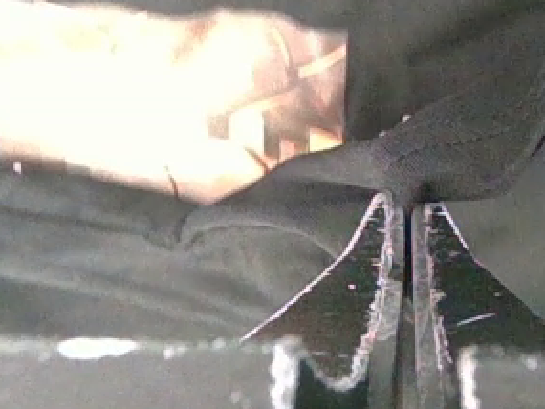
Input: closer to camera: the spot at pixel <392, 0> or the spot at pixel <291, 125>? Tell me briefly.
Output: The spot at pixel <392, 0>.
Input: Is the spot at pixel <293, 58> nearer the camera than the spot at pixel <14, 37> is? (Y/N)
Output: Y
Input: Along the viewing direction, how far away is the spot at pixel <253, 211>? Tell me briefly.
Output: Estimated at 219 millimetres.
